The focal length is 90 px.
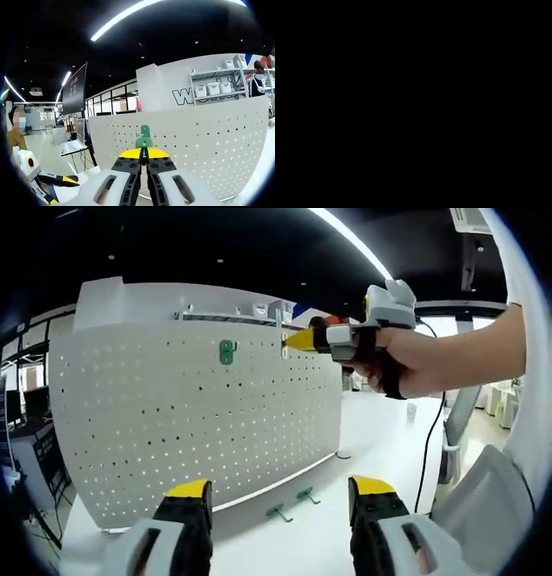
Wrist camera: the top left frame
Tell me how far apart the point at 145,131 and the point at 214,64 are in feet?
9.673

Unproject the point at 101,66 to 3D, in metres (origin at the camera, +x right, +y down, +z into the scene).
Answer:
(-1.415, -1.354, 2.689)

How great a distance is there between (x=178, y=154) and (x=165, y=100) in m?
2.616

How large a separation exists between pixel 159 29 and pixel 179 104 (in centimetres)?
208.2

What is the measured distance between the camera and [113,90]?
4506 millimetres

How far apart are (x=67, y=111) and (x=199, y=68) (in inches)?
119.97

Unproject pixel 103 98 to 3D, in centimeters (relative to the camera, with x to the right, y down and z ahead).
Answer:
(-227.0, -41.1, 488.6)

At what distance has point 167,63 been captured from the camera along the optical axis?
272.0cm

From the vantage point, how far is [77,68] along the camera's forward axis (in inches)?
91.28

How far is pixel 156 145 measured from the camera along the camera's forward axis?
219mm

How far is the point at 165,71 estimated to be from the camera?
2710 mm

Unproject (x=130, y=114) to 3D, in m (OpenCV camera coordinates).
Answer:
(-0.035, 0.026, 0.258)

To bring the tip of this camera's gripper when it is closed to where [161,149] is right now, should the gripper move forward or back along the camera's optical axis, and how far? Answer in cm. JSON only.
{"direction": "forward", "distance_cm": 8.1}

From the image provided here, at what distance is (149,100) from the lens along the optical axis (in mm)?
2803

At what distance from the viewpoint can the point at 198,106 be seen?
0.165m

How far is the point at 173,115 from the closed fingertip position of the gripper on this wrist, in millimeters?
95

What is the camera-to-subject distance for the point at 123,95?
4171mm

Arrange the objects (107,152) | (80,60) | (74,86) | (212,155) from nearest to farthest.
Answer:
(212,155) < (107,152) < (74,86) < (80,60)

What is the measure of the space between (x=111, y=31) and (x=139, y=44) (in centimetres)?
86.4

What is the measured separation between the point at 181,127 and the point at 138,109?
8.732 ft

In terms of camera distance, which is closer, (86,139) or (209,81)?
(86,139)

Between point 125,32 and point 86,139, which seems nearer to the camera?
point 86,139

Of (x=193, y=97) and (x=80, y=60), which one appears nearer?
(x=193, y=97)

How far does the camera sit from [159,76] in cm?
279.1

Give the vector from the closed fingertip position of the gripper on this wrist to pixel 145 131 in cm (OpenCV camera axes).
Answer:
(-0.5, 1.2, 10.5)

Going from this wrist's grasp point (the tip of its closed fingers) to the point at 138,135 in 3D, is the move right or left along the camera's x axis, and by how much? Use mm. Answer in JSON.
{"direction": "left", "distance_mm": 23}

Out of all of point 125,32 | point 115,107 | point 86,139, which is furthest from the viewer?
point 115,107
